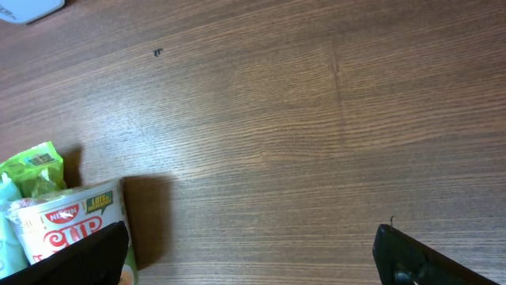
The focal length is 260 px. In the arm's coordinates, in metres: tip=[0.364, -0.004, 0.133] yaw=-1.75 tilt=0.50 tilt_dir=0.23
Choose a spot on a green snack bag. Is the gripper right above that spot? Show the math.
Green snack bag: at (34, 167)
Going straight down, the gripper lands at: (285, 184)
Offset right in the image: about -0.276 m
Offset up in the image: about 0.010 m
Image right, in the arm's axes = (cos(yaw), sin(yaw)) = (cos(-1.75), sin(-1.75)) = (-0.178, -0.984)
Image up, in the arm's axes = (-sin(yaw), cos(yaw)) = (0.984, -0.178)
Move = offset right * image right + offset up * image up = -0.276 * (-0.178, -0.984) + 0.010 * (0.984, -0.178) = (0.059, 0.270) m
Goal = tip + move = (0.364, -0.004) + (0.059, 0.270) = (0.423, 0.266) m
Length of the move = sqrt(0.059^2 + 0.270^2) = 0.276 m
Lined up (within 0.02 m)? 0.276 >= 0.02, so no
